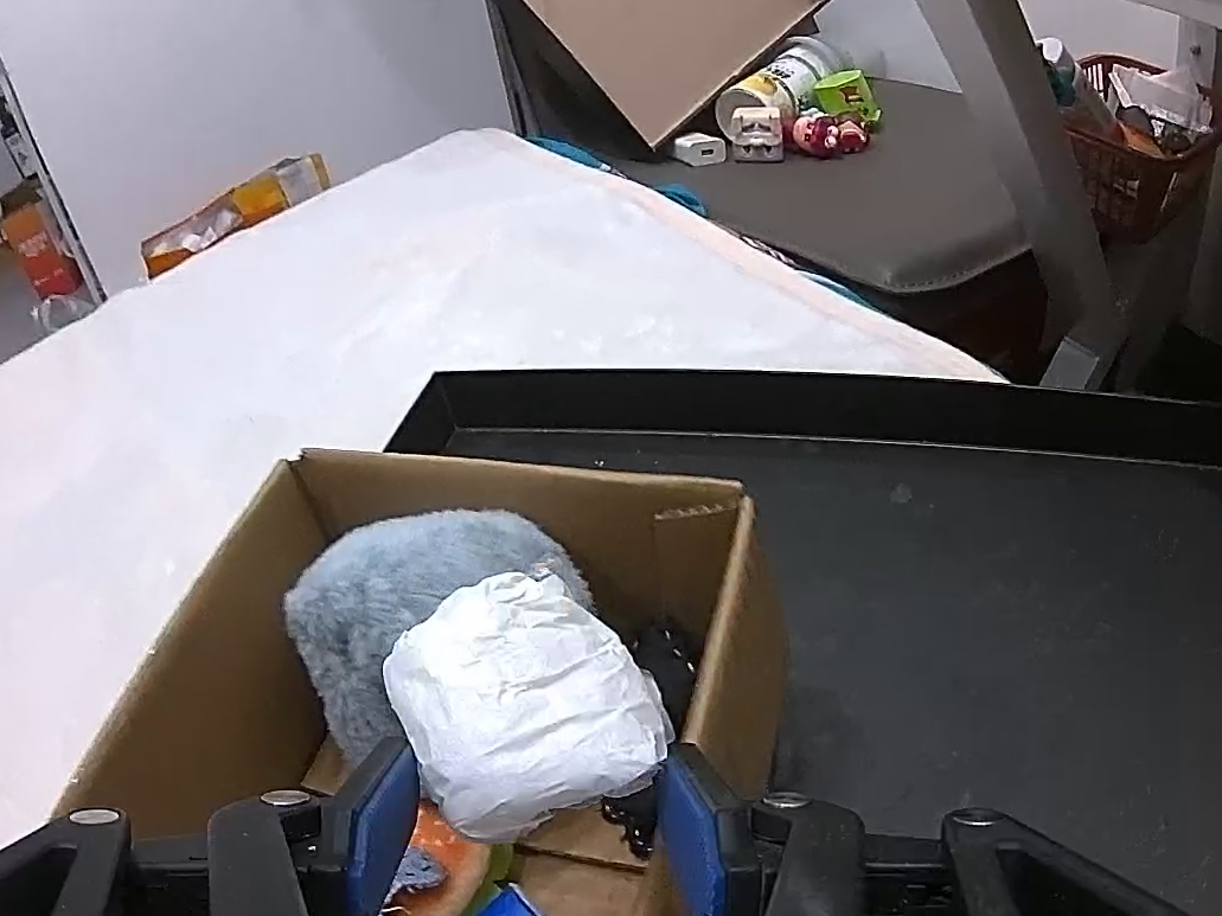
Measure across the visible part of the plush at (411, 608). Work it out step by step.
Actual size: about 7.5 cm
Endpoints: (309, 676), (537, 526)
Apparent size = sqrt((537 - 309)^2 + (676 - 526)^2) = 273 px
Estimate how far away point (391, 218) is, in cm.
63.3
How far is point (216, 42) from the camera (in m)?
1.268
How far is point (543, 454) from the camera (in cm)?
40.0
